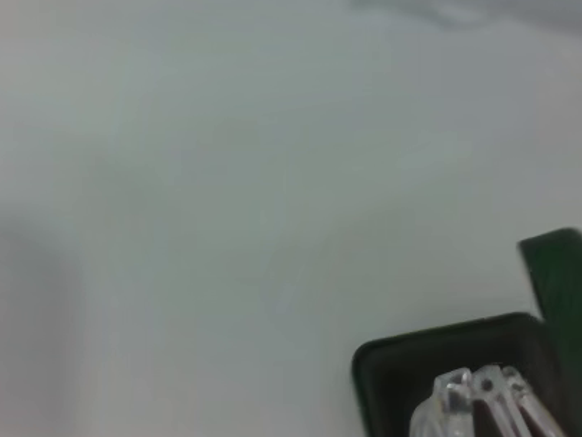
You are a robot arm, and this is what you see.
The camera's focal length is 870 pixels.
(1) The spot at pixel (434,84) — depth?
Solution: Approximately 37.6 cm
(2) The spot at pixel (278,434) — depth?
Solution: Approximately 30.6 cm
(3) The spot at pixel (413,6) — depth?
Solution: Approximately 39.6 cm
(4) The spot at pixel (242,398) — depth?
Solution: Approximately 31.3 cm
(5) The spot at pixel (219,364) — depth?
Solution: Approximately 31.9 cm
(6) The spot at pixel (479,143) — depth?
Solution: Approximately 36.1 cm
